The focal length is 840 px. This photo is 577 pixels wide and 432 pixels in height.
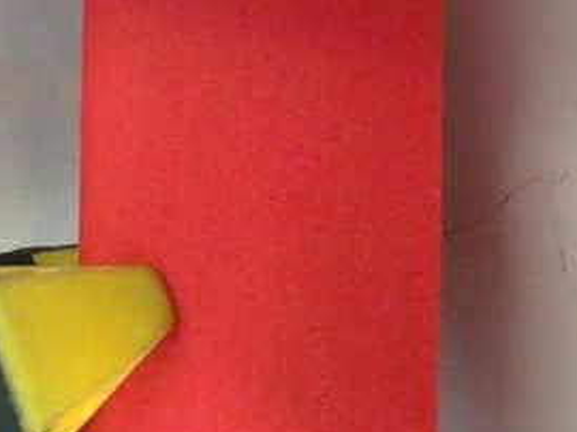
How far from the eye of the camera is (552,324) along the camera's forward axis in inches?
7.94

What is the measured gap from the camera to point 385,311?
17.5cm

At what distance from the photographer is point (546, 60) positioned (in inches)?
7.38

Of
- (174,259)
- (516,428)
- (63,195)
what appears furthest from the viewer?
(63,195)

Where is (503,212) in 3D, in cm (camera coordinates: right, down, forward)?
(5.3, -0.1, 20.6)

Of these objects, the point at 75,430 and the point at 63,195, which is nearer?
the point at 75,430

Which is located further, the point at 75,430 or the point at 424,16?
the point at 75,430

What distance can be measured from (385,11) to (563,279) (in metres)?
0.08

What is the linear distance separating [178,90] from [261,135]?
22 mm

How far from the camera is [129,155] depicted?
19.2 centimetres

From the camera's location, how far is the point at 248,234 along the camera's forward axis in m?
0.18

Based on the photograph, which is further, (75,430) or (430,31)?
(75,430)

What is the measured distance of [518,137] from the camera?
198 mm

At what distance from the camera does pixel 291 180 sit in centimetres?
17.9

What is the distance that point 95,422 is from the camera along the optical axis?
0.20 m

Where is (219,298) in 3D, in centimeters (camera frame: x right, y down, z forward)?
(-1.5, 1.8, 18.8)

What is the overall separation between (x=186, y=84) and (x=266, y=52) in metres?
0.02

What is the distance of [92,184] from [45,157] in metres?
0.26

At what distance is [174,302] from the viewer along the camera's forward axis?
19.1cm

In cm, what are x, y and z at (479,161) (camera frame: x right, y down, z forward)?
(4.8, -1.4, 20.9)

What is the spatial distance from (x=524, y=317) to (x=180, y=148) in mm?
93

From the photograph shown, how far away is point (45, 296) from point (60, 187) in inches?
10.34

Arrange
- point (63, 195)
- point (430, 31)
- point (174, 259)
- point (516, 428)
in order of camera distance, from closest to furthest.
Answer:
point (430, 31)
point (174, 259)
point (516, 428)
point (63, 195)
